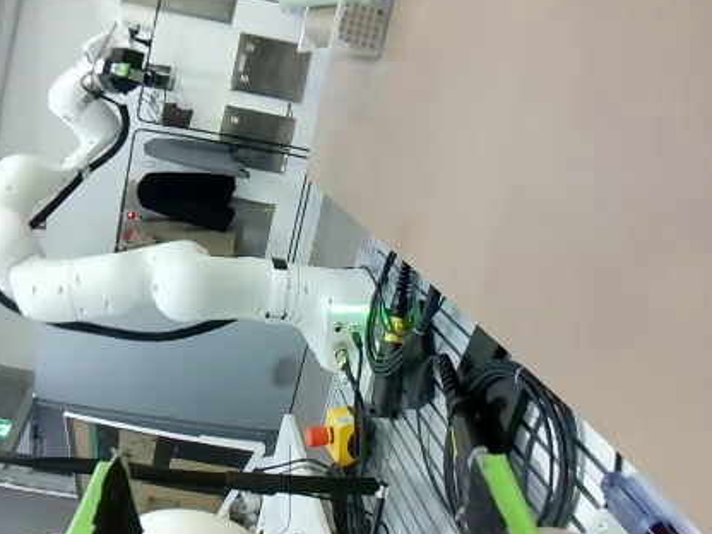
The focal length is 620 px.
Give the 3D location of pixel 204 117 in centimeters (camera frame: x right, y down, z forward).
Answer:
(-101.3, -102.4, 404.8)

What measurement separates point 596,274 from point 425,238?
0.847 ft

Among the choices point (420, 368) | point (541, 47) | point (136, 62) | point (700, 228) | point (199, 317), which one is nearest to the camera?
point (700, 228)

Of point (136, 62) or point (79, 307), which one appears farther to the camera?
point (136, 62)

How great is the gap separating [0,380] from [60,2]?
2775mm

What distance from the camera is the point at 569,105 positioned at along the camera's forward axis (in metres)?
0.39

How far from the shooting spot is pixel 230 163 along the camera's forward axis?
4132 mm

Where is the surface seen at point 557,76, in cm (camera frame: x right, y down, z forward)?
(14.3, -13.4, 40.9)

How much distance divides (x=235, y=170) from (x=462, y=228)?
12.451ft

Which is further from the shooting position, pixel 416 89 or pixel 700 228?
pixel 416 89

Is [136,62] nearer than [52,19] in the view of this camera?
Yes

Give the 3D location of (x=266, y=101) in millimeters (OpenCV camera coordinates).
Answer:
(-600, -1133, 4121)

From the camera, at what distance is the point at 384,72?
800 millimetres

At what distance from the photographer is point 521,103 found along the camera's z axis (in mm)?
454

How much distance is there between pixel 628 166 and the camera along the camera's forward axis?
12.99 inches

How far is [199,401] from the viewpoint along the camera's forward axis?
414.6 cm

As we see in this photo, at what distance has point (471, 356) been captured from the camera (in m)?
0.72

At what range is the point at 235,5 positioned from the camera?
12.749ft

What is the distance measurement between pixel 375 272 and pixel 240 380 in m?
3.30

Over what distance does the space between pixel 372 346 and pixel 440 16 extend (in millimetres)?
533

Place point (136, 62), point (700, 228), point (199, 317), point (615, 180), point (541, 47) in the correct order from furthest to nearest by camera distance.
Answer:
1. point (136, 62)
2. point (199, 317)
3. point (541, 47)
4. point (615, 180)
5. point (700, 228)

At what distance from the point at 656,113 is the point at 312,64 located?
4061 millimetres

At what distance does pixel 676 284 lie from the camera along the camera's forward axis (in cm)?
28.3
